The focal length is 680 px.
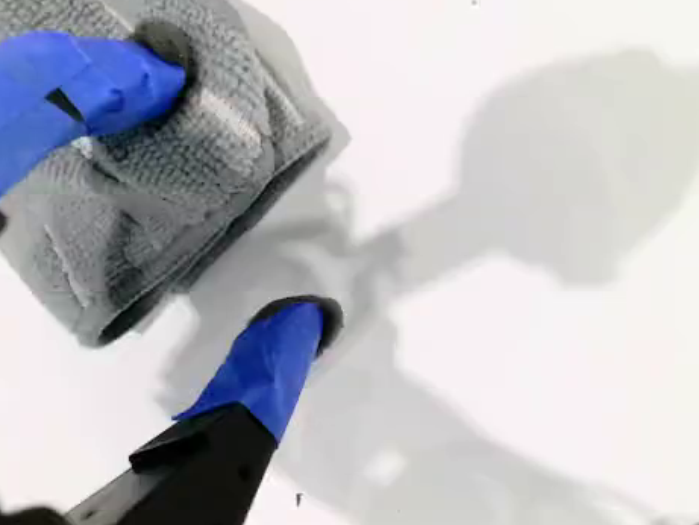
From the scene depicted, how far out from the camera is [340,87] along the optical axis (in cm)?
16.2

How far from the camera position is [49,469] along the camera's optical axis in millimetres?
240

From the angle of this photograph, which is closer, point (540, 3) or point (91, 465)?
point (540, 3)

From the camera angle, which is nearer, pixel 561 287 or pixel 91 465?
pixel 561 287

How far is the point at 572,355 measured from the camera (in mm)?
175

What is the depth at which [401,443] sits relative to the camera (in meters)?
0.202

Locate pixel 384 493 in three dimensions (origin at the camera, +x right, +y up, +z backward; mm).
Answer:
(11, -69, -208)

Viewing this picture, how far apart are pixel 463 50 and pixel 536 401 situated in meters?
0.093

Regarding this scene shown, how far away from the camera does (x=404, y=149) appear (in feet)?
0.545

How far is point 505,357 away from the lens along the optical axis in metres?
0.182

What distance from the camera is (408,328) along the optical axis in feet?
0.619

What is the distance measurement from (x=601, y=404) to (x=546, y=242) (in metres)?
0.045

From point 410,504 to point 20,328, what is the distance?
132mm

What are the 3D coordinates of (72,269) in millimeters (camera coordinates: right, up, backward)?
(-71, -2, -179)

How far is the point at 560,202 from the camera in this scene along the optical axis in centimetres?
16.3

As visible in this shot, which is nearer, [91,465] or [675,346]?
[675,346]

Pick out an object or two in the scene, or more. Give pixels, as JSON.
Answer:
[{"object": "folded towel", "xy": [134, 198]}]

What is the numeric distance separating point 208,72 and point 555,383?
11.5 centimetres
